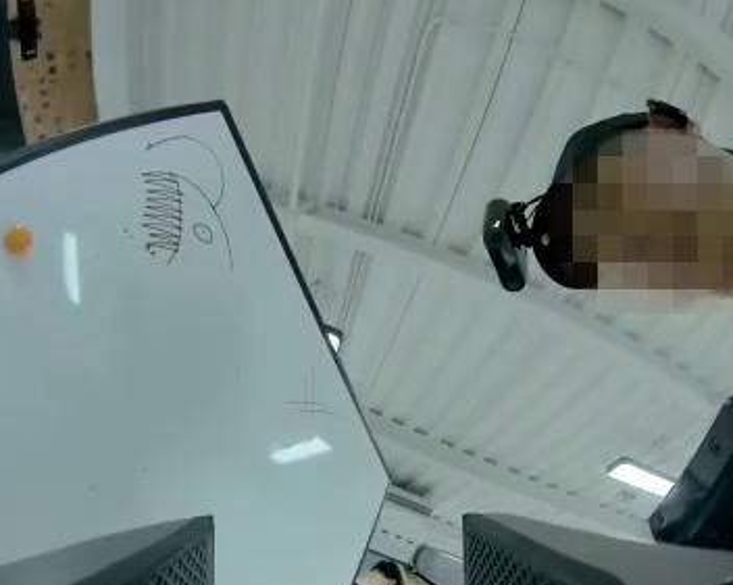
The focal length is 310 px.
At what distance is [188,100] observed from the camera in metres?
1.744

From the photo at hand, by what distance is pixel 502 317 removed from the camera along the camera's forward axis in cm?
185.9

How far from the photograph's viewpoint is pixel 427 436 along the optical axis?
8.914ft

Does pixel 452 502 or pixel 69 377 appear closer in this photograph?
pixel 69 377

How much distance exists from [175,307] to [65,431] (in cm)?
21.8

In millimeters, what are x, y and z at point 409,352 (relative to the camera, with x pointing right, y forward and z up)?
(316, 2264, -436)

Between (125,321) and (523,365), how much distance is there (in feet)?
7.171

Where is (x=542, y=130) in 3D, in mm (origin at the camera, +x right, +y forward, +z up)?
(801, 1341, 775)

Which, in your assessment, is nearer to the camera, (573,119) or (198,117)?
(198,117)

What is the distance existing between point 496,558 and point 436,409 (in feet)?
8.680

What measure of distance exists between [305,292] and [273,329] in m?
0.133

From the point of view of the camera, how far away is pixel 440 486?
3.026 m

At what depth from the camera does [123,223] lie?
13.76 inches

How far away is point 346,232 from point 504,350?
4.131 ft

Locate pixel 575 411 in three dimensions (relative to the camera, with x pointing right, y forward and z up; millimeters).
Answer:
(1580, 2000, -814)

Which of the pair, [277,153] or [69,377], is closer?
[69,377]

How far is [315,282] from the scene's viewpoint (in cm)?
220.1

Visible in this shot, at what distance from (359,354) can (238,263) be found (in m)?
2.009

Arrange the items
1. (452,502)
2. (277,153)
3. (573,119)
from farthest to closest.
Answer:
(452,502)
(277,153)
(573,119)

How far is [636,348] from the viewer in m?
1.601

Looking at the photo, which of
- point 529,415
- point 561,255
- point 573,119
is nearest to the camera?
point 561,255

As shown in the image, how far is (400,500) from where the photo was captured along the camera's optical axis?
3.222 meters

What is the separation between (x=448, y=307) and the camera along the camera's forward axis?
77.00 inches
